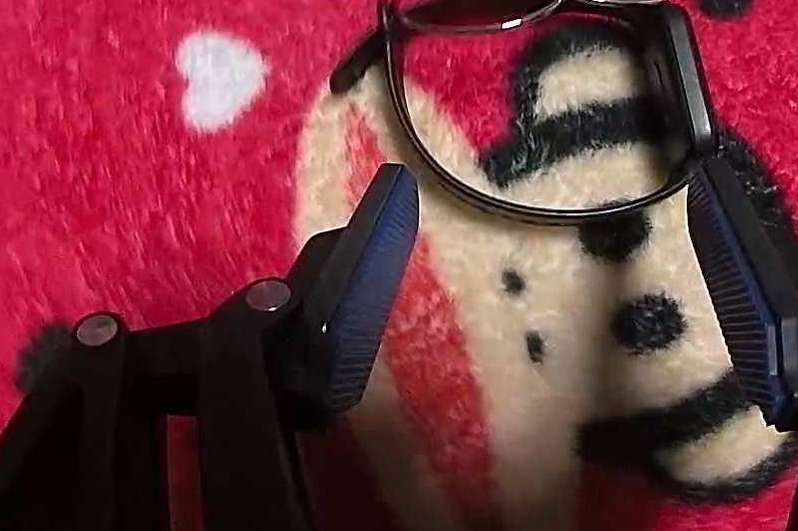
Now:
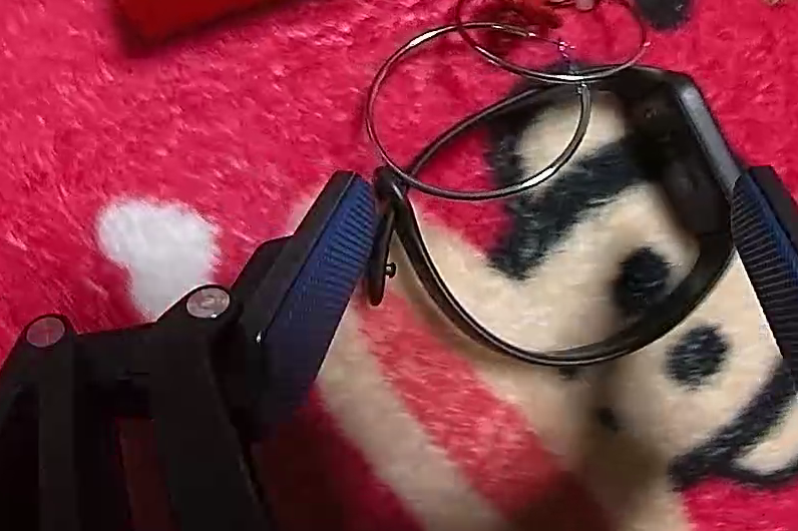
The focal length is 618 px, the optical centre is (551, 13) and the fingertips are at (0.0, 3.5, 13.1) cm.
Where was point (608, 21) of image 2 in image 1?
out of view
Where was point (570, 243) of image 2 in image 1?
[557, 170]
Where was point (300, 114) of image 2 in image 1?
[366, 1]
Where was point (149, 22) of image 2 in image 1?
out of view
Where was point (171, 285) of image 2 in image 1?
[217, 101]
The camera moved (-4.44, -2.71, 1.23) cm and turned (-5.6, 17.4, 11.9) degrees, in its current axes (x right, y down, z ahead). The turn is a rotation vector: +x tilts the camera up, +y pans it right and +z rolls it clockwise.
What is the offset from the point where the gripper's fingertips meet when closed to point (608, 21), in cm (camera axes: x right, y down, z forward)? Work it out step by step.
Match in image 1: out of view, so can't triangulate
Estimated depth: about 17.8 cm
Right of the camera = (x - centre x) * depth / focal length = (608 - 551) * 17.8 / 618 = 1.6 cm
Down from the camera = (y - centre y) * depth / focal length = (21 - 13) * 17.8 / 618 = 0.2 cm
Offset = (right, down, depth) - fingertips = (1.6, 0.2, 17.8) - (0.0, 3.5, 13.1) = (1.6, -3.3, 4.7) cm
Is that point where the fingertips would close? no
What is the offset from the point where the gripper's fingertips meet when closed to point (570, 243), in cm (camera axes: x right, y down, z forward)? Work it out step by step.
Match in image 1: (557, 170)
Lens distortion: small
With the camera's turn undone = (557, 170) rotated by (5.6, -17.4, -11.9) degrees = (394, 127)
Parallax in x = 394 - 570 = -176 px
Pixels from centre = 394 - 551 = -157 px
Depth = (focal length * move right - pixels from centre * move ahead) / parallax = (618 * (-4.44) - (-157) * 1.23) / (-176) = (-2743.92 - (-193.11)) / (-176) = -2550.81 / (-176) = 14.5 cm
Right of the camera: about 0.5 cm
Down from the camera: about 5.7 cm
Offset = (right, down, depth) - fingertips = (0.5, 5.7, 14.5) - (0.0, 3.5, 13.1) = (0.5, 2.2, 1.4) cm
Is that point where the fingertips would close? no
